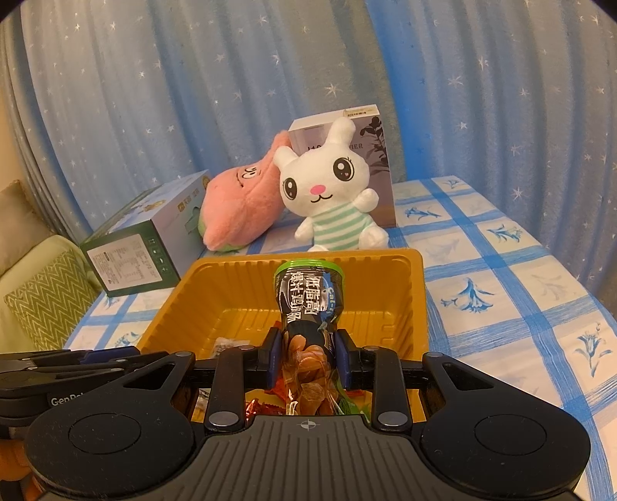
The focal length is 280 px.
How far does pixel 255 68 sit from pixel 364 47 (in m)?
0.27

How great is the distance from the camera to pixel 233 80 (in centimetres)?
56.5

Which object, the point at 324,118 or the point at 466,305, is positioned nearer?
the point at 466,305

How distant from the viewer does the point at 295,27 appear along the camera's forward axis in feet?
1.38

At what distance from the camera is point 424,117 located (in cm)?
53.1

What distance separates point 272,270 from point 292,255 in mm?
29

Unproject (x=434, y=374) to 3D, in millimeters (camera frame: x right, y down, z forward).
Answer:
(37, 31, 74)

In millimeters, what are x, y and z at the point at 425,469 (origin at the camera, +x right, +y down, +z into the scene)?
(22, 38, 40)

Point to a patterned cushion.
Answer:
[42,301]

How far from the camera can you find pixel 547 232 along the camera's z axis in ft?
1.70

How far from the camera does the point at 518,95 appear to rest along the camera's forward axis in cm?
40.0

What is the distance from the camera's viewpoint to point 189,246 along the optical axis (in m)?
0.49

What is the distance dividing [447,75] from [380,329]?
53.8cm

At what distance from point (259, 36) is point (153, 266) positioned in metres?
0.56

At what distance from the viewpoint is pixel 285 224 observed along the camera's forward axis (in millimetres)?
543

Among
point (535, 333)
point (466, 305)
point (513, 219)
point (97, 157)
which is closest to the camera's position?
point (535, 333)

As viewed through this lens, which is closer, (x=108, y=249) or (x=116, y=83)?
(x=108, y=249)

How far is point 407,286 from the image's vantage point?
259 millimetres
